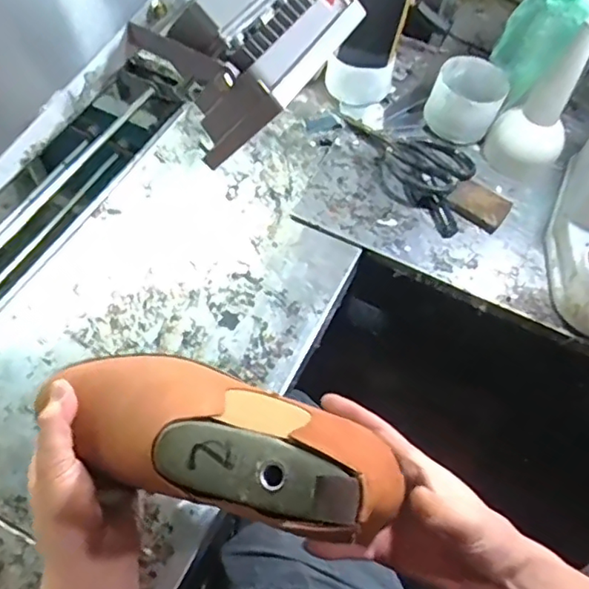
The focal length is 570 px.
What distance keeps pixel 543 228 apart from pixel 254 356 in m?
0.386

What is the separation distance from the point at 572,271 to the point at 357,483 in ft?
1.480

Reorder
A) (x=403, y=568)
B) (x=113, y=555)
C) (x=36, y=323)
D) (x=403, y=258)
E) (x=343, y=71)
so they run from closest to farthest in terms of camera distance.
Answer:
(x=113, y=555) < (x=403, y=568) < (x=36, y=323) < (x=403, y=258) < (x=343, y=71)

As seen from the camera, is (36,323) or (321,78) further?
(321,78)

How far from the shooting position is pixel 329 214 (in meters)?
0.677

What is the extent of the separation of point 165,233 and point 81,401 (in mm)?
287

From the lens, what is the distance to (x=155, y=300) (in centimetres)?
60.7

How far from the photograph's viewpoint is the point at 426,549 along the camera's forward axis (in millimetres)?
414

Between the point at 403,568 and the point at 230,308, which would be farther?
the point at 230,308

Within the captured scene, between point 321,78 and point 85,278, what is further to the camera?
point 321,78

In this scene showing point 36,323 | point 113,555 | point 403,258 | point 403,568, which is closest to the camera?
point 113,555

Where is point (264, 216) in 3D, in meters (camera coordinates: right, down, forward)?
(-0.036, -0.092, 0.676)

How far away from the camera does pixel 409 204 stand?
0.691 metres

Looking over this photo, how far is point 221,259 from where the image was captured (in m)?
0.641

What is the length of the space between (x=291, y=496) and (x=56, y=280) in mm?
432

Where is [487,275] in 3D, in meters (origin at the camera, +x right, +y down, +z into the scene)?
(0.217, -0.021, 0.649)

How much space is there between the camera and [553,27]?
2.205ft

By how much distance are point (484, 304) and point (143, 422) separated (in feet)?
1.362

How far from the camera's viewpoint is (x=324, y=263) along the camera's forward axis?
0.646 metres

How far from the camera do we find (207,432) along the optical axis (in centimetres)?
29.6

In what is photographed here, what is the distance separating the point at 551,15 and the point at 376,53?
8.15 inches

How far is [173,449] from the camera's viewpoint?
29.6 centimetres

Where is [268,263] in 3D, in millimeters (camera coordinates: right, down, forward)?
(-30, -34, 638)
